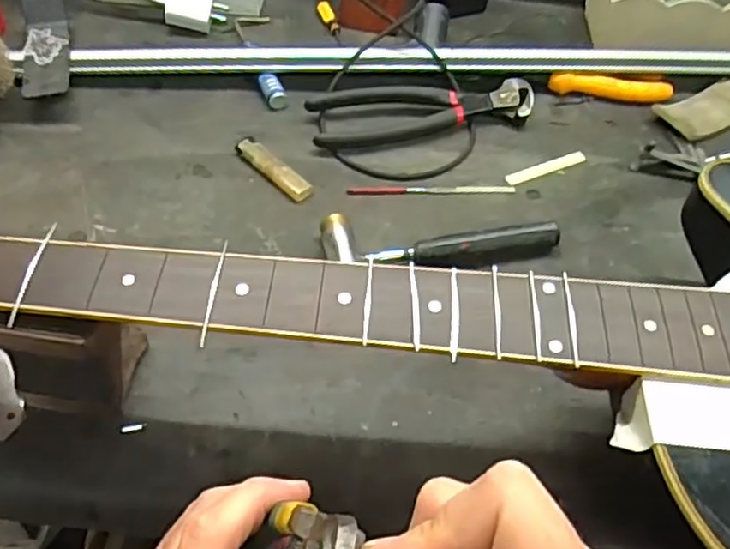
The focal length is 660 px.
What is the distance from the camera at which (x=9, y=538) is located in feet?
2.671

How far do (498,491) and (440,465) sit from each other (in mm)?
235

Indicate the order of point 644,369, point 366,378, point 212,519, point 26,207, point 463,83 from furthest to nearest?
point 463,83
point 26,207
point 366,378
point 644,369
point 212,519

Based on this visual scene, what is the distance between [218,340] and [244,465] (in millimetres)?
91

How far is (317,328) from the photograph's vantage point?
1.119 ft

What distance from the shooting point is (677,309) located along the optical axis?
358mm

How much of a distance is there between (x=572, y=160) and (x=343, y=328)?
33.9 centimetres

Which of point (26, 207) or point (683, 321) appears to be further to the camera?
point (26, 207)

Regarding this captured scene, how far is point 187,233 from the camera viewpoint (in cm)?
50.9

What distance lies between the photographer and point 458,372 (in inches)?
17.78

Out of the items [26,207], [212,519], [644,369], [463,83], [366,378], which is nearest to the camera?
[212,519]

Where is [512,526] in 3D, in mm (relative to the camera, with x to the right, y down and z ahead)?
(39, 66, 174)

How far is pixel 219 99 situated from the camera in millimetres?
604

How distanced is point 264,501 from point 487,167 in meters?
0.384

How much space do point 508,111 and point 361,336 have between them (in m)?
0.349

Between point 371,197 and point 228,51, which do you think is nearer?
point 371,197

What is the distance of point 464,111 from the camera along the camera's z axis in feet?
2.000

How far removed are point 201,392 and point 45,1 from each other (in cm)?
44.3

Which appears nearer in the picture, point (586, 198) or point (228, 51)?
point (586, 198)

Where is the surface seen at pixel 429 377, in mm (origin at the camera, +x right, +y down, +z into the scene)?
(44, 69, 447)

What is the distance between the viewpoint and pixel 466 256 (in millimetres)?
495

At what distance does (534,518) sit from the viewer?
17.5 cm

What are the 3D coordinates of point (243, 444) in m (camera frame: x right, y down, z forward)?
(-0.076, 0.106, 0.411)
